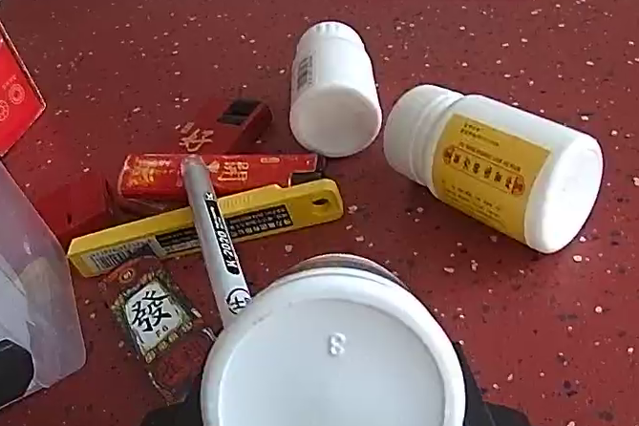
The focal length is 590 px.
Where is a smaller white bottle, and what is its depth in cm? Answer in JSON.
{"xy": [332, 90], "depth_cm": 19.8}
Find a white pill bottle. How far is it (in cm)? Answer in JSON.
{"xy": [335, 400], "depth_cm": 7.7}
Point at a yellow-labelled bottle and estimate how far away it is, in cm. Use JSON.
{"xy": [498, 166], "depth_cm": 15.3}
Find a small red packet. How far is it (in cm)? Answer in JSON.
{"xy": [154, 324], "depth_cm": 17.2}
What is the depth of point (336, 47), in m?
0.22
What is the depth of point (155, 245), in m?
0.20
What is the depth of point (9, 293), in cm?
14.9
